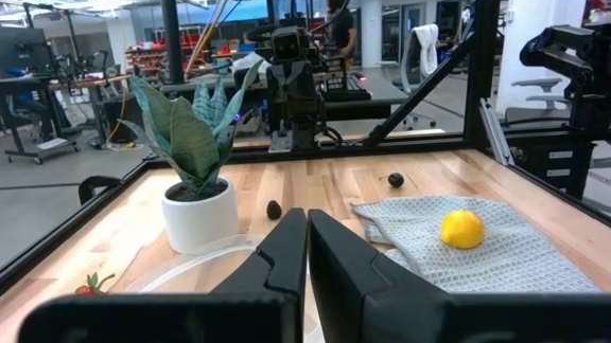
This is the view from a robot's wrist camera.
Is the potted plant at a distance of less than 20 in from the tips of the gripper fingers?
yes
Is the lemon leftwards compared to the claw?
no
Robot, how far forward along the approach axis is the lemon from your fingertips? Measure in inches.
8.9 in
